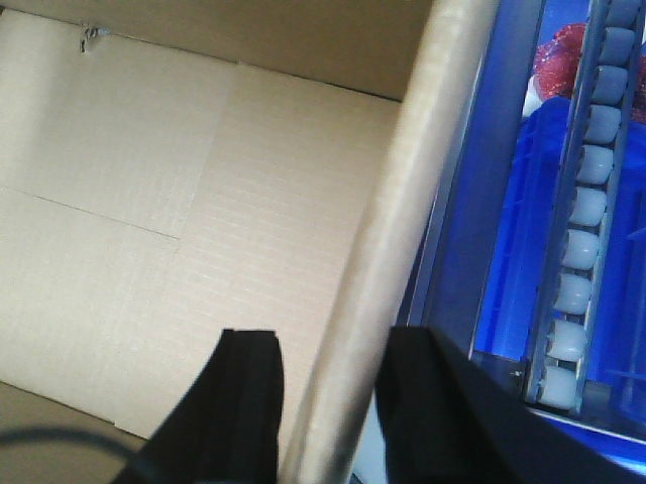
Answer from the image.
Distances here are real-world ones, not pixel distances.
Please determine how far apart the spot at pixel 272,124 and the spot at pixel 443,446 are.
Approx. 28.5 cm
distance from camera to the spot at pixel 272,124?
Approx. 33.9 cm
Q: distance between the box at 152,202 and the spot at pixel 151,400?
Approx. 13.1 cm
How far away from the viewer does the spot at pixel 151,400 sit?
Approx. 31.9 cm
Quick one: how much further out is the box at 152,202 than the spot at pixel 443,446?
Approx. 26.5 cm
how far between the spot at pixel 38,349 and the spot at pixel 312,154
Approx. 22.6 cm
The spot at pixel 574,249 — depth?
Approx. 41.1 cm
